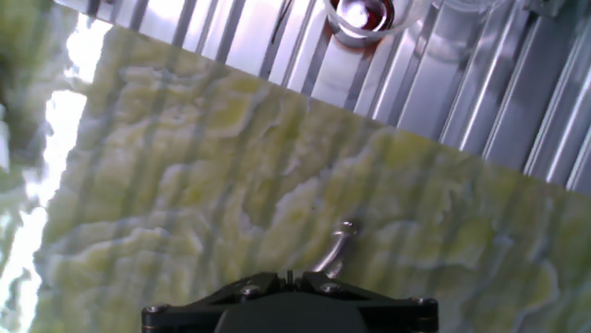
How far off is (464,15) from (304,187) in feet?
0.655

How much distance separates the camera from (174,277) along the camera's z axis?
0.380 meters

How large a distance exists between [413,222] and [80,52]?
32.8 cm

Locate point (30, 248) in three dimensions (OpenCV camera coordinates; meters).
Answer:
(-0.245, 0.078, 0.383)

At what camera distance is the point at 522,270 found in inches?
14.52

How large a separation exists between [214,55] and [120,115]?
0.324 feet

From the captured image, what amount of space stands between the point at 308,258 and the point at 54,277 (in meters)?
0.235

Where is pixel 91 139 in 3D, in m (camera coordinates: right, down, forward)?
(-0.184, -0.021, 0.373)

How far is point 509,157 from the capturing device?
363 millimetres

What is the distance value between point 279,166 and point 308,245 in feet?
0.250

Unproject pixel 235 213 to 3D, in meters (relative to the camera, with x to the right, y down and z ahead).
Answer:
(-0.056, 0.045, 0.374)

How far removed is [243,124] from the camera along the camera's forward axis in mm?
367

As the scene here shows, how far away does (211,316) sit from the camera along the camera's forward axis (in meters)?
0.114

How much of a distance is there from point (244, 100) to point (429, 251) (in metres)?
0.211

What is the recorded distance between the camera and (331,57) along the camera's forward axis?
14.25 inches

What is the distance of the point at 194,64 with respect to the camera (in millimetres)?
365

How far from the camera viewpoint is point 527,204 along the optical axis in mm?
364

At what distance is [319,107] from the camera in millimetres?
364
